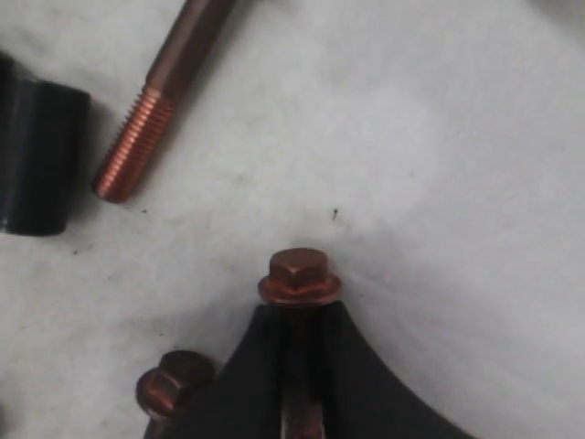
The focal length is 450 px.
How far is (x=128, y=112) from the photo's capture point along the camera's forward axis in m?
0.111

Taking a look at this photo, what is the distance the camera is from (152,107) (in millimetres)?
103

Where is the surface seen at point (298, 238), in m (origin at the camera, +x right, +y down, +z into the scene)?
(0.000, 0.010, 0.119)

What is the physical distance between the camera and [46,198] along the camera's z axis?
0.099m

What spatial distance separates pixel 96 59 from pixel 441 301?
109mm

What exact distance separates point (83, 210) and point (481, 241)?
0.343 ft

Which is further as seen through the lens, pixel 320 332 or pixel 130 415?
pixel 130 415

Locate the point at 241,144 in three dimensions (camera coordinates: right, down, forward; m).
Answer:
(-0.014, -0.014, 0.114)

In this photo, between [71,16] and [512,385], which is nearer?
[71,16]

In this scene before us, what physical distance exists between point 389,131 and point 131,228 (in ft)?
0.233

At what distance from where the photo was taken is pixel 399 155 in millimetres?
117

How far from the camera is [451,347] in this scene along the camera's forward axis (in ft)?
0.414

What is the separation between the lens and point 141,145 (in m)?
0.105

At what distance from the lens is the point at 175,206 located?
115 millimetres

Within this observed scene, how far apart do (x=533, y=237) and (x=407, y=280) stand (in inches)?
1.43

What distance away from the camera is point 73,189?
0.354 feet

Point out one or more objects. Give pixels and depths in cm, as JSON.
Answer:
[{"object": "copper bolt", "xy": [299, 278], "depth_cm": 10.2}]
